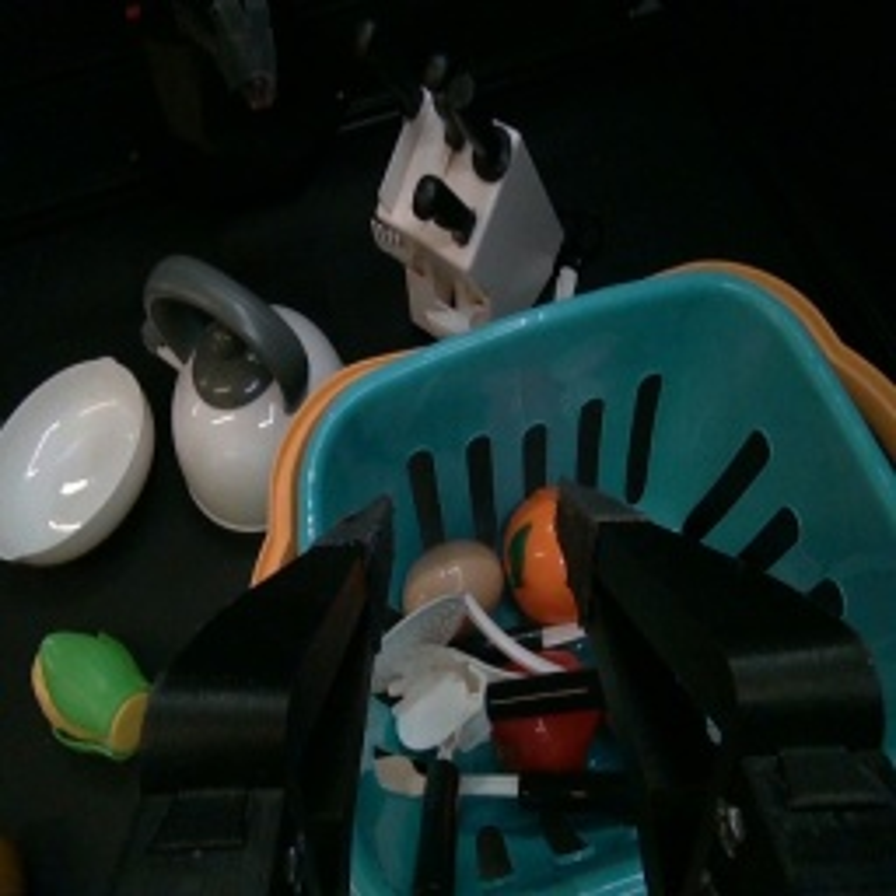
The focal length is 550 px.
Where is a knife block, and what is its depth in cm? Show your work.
Position in the image: (477, 204)
Edge pixels: (380, 241), (537, 172)
Span in pixels = √((537 - 380)² + (241 - 172)²) = 171 px
Physical span ≈ 10.4 cm
Depth = focal length × physical span / span in pixels = 550 × 10.4 / 171 = 33.5 cm
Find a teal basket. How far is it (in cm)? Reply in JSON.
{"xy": [701, 456], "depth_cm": 29.1}
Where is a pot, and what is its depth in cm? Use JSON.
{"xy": [239, 397], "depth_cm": 32.3}
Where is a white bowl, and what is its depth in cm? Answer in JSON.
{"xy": [71, 456], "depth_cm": 38.4}
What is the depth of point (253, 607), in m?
0.09
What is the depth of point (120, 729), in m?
0.29
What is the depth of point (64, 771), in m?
0.31
